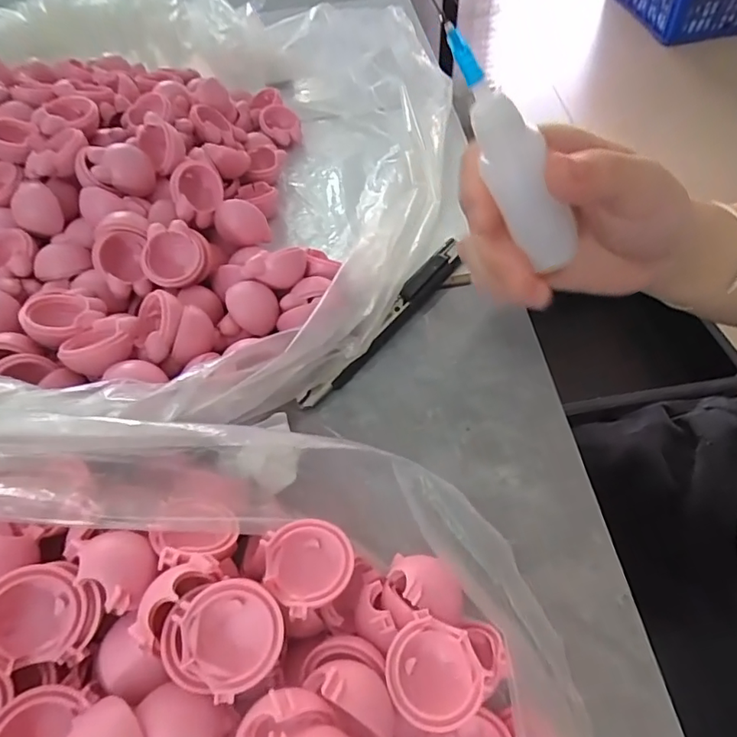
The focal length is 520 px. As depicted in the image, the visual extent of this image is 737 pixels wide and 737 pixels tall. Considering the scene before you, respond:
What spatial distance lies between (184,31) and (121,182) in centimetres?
21.3

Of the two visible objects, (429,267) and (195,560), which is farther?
(429,267)

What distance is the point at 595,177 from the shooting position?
183 millimetres

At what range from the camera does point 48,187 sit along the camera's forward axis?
10.93 inches

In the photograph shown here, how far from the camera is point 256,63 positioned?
400 mm

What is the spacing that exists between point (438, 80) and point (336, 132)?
0.09 metres

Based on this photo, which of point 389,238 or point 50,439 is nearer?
point 50,439

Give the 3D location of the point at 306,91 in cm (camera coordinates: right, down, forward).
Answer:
(-5.0, -22.5, 42.2)

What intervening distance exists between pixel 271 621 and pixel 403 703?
4.5 cm

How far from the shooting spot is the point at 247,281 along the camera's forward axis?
261mm

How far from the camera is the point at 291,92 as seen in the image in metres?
0.43

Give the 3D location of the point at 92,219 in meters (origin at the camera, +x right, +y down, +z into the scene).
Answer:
(-0.146, -0.078, 0.273)

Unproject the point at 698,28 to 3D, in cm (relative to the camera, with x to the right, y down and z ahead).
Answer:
(128.3, -132.1, 201.6)

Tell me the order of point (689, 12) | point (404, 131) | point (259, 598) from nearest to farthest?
point (259, 598)
point (404, 131)
point (689, 12)

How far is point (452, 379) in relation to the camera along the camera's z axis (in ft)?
0.85

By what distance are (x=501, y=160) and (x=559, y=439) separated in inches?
4.88

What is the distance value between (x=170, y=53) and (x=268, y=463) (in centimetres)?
40.5

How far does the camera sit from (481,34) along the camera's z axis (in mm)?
1576

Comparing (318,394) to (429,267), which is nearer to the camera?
(318,394)

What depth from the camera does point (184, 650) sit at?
15.4cm

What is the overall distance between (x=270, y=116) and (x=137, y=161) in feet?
0.41

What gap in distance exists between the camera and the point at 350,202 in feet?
1.12

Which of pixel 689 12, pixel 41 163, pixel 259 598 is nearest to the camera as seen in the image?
pixel 259 598
